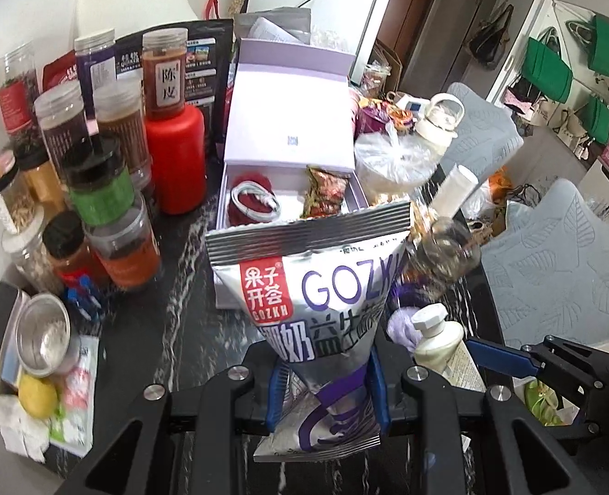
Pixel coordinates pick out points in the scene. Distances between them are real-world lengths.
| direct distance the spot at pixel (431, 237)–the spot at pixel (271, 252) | 0.303 metres |
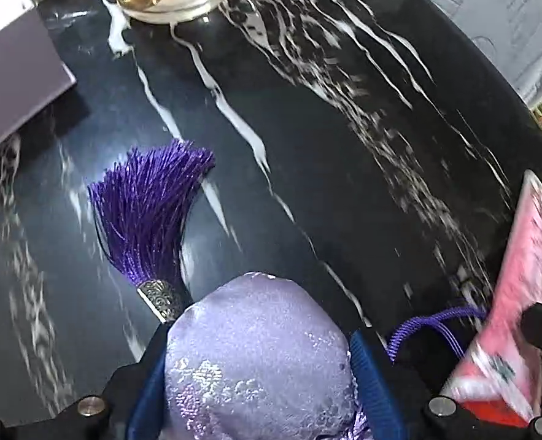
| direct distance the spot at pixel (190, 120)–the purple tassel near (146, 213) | 0.061 metres |
